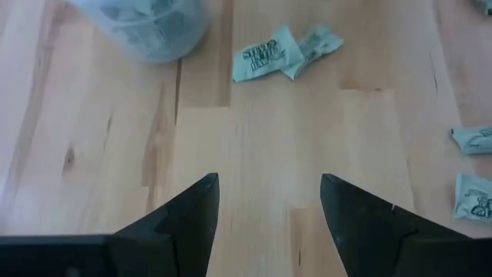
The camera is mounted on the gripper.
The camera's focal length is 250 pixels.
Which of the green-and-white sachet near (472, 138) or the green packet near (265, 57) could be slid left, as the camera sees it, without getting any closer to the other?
the green packet
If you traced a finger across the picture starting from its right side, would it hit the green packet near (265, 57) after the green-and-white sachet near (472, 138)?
yes
